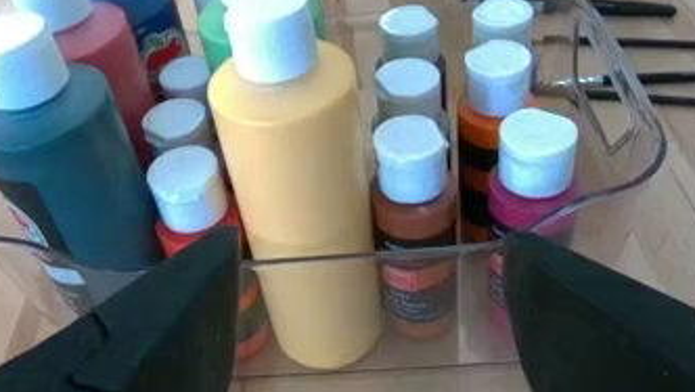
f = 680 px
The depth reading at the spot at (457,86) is 44 centimetres.
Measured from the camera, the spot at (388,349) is 29 centimetres away.
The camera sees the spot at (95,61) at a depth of 25 centimetres.
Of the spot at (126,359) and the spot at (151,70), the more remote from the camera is the spot at (151,70).
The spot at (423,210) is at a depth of 25 centimetres.
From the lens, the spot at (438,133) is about 25 centimetres away.
